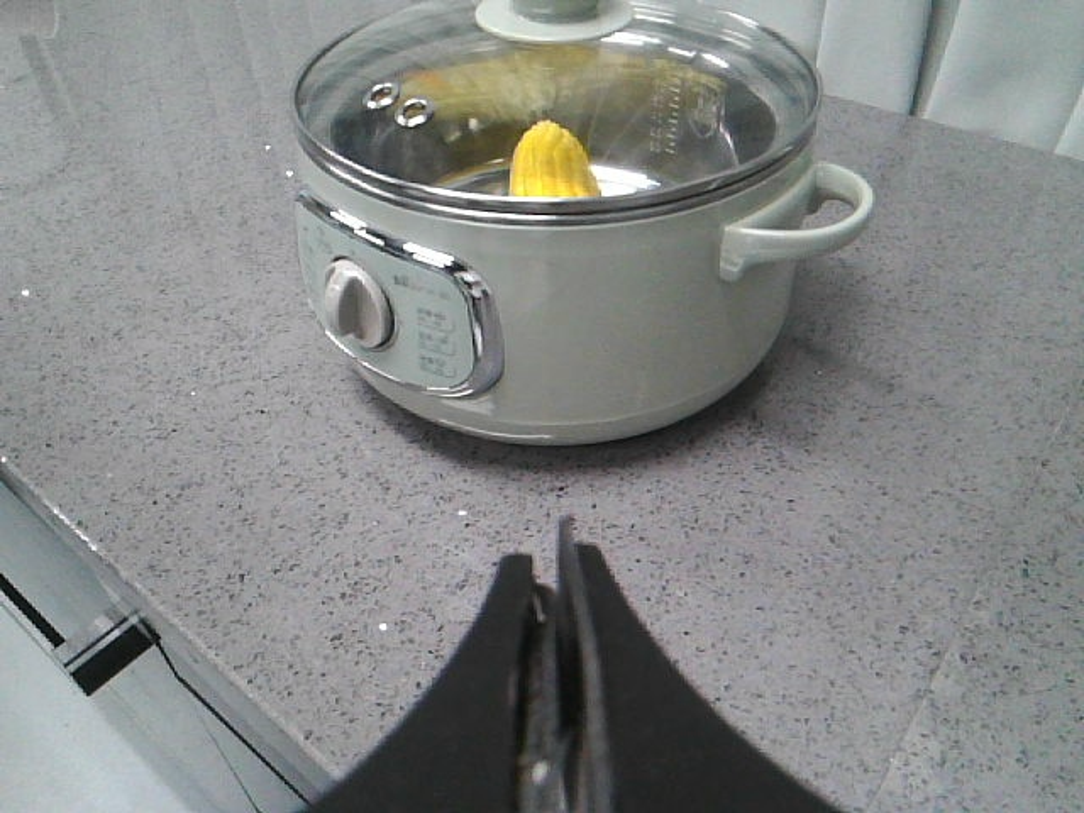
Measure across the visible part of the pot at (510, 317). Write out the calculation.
True size ≈ 23.1 cm
Edges: (298, 221), (866, 221)
Apparent size = 866 − 298 = 568 px
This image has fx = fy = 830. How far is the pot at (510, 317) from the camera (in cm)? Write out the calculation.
Distance = focal length × true size / apparent size = 830 × 23.1 / 568 = 33.8 cm
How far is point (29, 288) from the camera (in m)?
0.524
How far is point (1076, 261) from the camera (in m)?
0.519
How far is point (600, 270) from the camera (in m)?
0.315
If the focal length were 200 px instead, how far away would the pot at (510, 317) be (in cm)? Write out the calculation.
Distance = focal length × true size / apparent size = 200 × 23.1 / 568 = 8.1 cm
